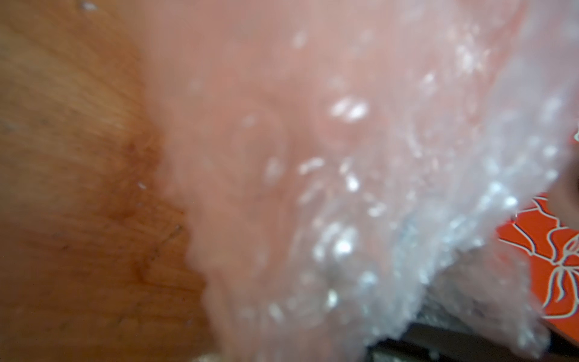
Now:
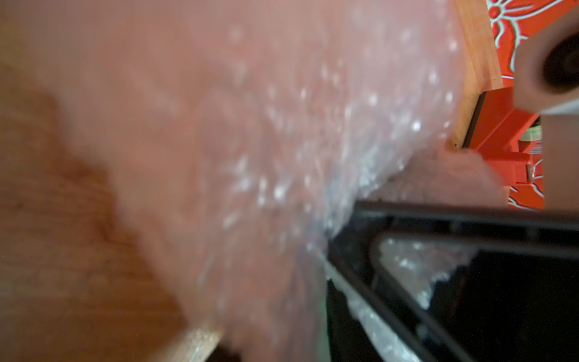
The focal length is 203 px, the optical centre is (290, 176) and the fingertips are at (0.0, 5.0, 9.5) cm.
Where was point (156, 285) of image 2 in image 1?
[182, 327]
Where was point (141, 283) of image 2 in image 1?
[167, 325]
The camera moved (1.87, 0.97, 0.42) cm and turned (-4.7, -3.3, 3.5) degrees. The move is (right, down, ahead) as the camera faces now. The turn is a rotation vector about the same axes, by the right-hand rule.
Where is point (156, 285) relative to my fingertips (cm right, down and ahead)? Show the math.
In image 1: (182, 327)
Lens distortion: small
Corrected for the turn = (182, 327) rotated by (4.7, 3.3, -3.5) degrees = (210, 304)
Disparity in x = 210 - 156 = 54 px
Pixels from centre = 210 - 290 = -80 px
Depth = (focal length × move right - pixels from centre × move ahead) / disparity = (203 × 1.87 - (-80) × 0.42) / 54 = (379.61 - (-33.6)) / 54 = 413.21 / 54 = 7.7 cm
Right of the camera ≈ -5.1 cm
Down from the camera ≈ 3.9 cm
From the fingertips = (right, down, depth) - fingertips = (-5.1, 3.9, 7.7) - (0.0, 5.0, 9.5) = (-5.1, -1.1, -1.8) cm
Between the fingers? no
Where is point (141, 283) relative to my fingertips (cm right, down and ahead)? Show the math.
In image 1: (167, 325)
Lens distortion: small
Corrected for the turn = (167, 325) rotated by (4.7, 3.3, -3.5) degrees = (196, 303)
Disparity in x = 196 - 141 = 55 px
Pixels from centre = 196 - 290 = -94 px
Depth = (focal length × move right - pixels from centre × move ahead) / disparity = (203 × 1.87 - (-94) × 0.42) / 55 = (379.61 - (-39.48)) / 55 = 419.09 / 55 = 7.6 cm
Right of the camera ≈ -5.6 cm
Down from the camera ≈ 3.8 cm
From the fingertips = (right, down, depth) - fingertips = (-5.6, 3.8, 7.6) - (0.0, 5.0, 9.5) = (-5.6, -1.2, -1.9) cm
Between the fingers? no
